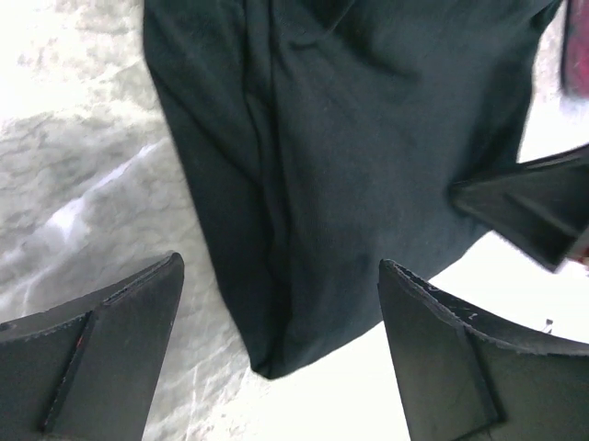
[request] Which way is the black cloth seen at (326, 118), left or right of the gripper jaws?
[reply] right
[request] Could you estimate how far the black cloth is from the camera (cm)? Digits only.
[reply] 16.6
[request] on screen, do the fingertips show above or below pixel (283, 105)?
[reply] below
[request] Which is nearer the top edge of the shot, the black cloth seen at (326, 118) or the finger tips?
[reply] the black cloth seen at (326, 118)
